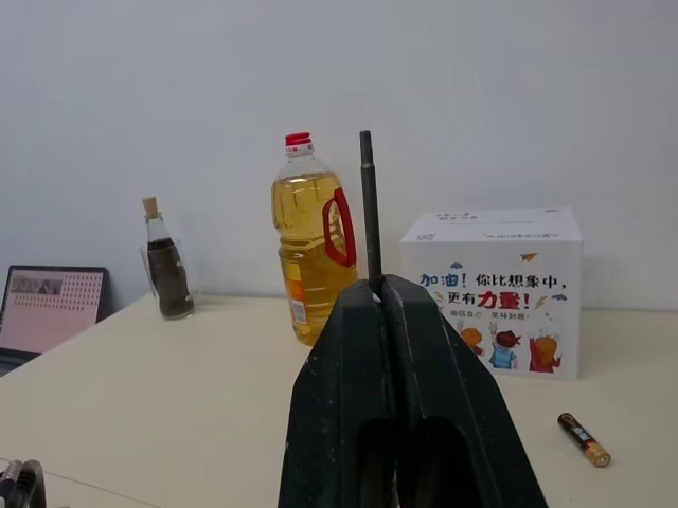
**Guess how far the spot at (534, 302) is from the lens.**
403 mm

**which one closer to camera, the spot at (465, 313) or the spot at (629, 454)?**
The spot at (629, 454)

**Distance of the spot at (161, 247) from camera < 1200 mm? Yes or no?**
Yes

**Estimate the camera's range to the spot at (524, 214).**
470 mm

